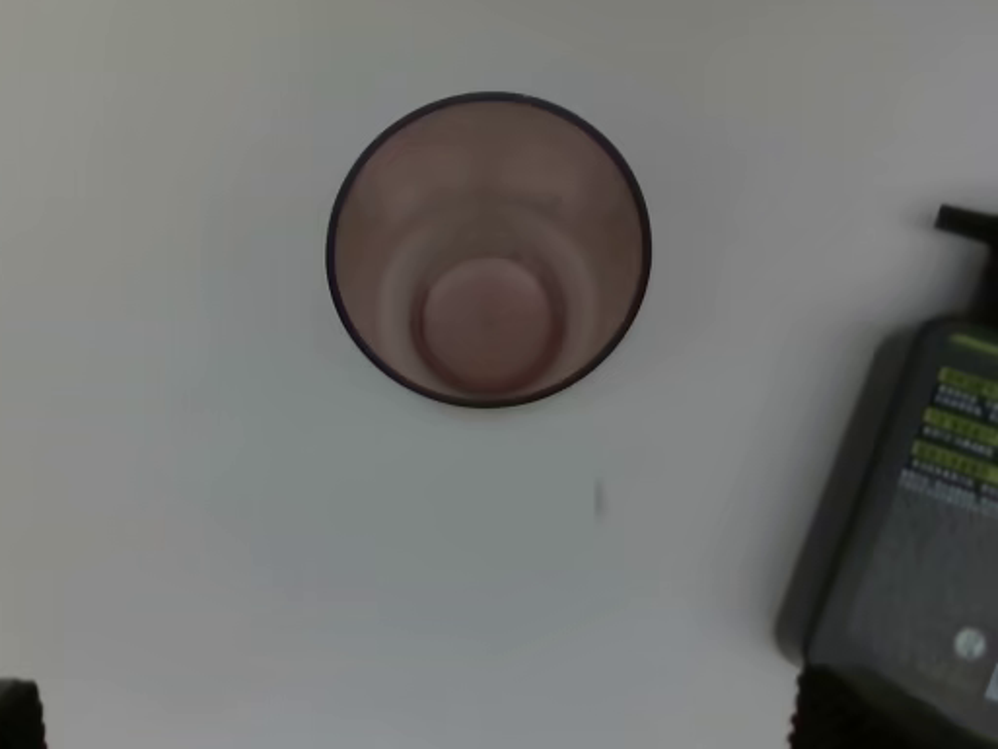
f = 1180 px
Operator: I need to know whether the bottle is less than 40 cm from the hand's fingertips. Write 1 for yes and 0 for no.
Robot: 1
Operator: I need to know whether the cup is less than 40 cm from the hand's fingertips. Write 1 for yes and 0 for no.
Robot: 1
